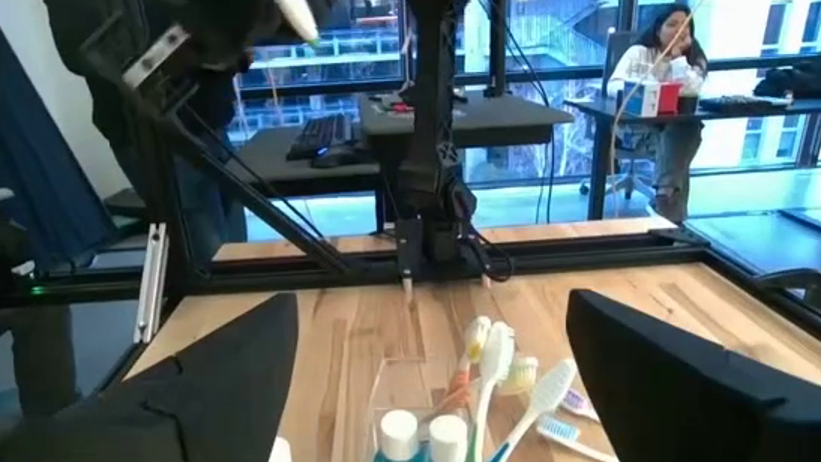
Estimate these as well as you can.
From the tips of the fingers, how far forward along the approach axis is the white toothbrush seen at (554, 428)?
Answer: Around 213 millimeters forward.
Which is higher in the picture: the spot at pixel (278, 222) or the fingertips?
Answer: In the picture, the spot at pixel (278, 222) appears higher than the fingertips.
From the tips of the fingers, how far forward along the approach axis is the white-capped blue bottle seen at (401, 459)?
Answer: Around 123 millimeters forward.
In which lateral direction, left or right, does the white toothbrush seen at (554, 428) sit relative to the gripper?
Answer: I'm going with right.
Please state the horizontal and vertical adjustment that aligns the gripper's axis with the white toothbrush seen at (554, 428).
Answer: The gripper should go 118 millimeters right and 236 millimeters down.
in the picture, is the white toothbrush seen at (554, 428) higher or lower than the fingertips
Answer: The white toothbrush seen at (554, 428) is lower in the picture.
